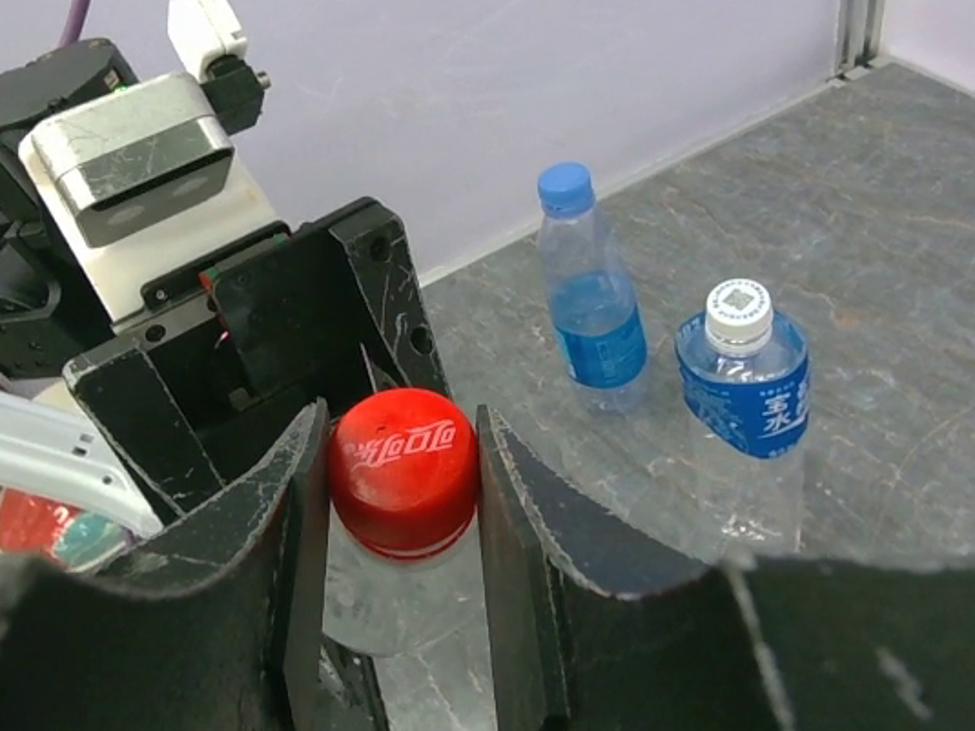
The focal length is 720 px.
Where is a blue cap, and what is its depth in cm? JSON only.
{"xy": [567, 183], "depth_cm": 43.1}
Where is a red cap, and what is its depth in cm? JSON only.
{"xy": [405, 462], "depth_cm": 12.9}
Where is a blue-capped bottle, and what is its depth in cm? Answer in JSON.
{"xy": [595, 316], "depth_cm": 48.8}
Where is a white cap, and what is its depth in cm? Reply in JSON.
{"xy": [740, 314], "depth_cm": 34.4}
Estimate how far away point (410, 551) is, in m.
0.131
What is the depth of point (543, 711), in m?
0.062
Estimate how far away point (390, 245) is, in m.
0.221
